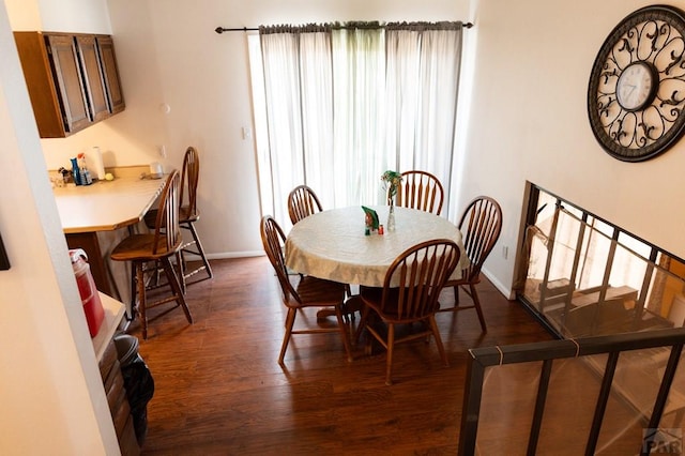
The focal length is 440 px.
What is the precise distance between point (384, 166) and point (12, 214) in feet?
11.0

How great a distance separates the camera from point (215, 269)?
4270 millimetres

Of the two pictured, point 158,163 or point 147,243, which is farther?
point 158,163

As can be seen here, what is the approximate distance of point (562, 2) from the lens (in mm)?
2686

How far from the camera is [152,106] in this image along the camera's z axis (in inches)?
153

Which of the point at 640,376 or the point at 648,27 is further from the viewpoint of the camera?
the point at 648,27

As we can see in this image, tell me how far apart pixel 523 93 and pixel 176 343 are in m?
3.10

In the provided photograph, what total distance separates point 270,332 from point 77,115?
2.01 meters

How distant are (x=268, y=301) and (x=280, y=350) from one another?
0.75m

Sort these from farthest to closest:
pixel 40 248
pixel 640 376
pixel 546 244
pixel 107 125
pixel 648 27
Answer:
pixel 107 125 > pixel 546 244 > pixel 648 27 > pixel 640 376 > pixel 40 248

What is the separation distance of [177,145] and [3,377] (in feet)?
9.50

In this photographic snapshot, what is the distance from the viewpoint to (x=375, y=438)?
2.35 m

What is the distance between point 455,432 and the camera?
93.2 inches

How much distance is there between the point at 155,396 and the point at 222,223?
78.8 inches

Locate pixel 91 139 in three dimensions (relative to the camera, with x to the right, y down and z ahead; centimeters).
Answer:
(-218, -77, 383)

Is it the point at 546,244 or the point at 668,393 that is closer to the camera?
the point at 668,393

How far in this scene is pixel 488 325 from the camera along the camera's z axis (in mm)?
3297

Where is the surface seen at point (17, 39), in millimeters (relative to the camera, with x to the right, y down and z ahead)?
(-1936, -1126, 2623)

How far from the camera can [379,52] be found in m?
3.89

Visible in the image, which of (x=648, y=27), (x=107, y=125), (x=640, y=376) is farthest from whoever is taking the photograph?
(x=107, y=125)

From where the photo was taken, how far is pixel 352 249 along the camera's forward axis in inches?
111

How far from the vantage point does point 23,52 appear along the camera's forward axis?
265 centimetres

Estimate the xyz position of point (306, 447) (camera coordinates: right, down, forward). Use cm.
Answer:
(-19, 115, 230)
